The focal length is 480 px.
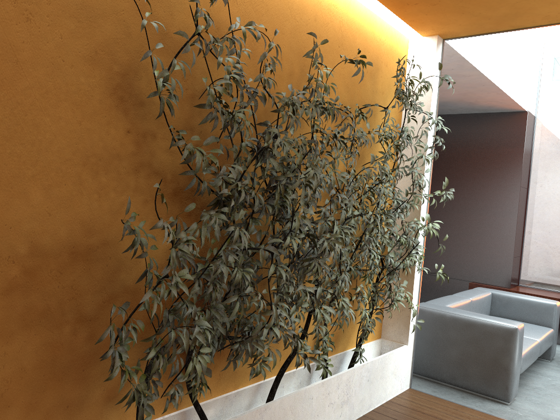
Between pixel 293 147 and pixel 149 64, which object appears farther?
pixel 293 147

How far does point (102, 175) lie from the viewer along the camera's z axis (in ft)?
6.73

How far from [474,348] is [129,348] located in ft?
10.9

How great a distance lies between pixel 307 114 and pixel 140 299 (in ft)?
4.25

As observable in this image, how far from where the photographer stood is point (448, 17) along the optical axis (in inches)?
144

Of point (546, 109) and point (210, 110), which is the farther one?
point (546, 109)

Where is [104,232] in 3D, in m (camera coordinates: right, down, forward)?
(-0.75, 0.10, 2.08)

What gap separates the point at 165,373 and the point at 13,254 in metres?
0.98

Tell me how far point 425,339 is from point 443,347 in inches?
6.6

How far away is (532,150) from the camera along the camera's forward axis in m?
6.86

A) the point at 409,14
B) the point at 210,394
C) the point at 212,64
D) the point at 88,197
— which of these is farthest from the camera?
the point at 409,14

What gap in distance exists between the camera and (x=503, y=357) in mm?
4013

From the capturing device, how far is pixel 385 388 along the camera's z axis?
149 inches

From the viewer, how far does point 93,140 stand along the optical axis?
2.01 meters

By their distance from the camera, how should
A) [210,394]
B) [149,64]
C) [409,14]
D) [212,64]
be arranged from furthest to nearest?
[409,14] > [210,394] > [212,64] > [149,64]

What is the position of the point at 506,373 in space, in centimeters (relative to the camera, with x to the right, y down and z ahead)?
(187, 135, 400)

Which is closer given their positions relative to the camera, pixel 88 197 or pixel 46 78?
pixel 46 78

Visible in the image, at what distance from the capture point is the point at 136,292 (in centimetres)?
223

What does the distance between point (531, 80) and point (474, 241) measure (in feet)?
7.60

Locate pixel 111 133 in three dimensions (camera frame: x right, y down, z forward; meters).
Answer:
(-0.72, -0.33, 2.07)

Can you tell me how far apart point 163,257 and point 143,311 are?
27 centimetres

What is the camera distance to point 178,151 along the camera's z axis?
235 cm

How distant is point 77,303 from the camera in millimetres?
2013
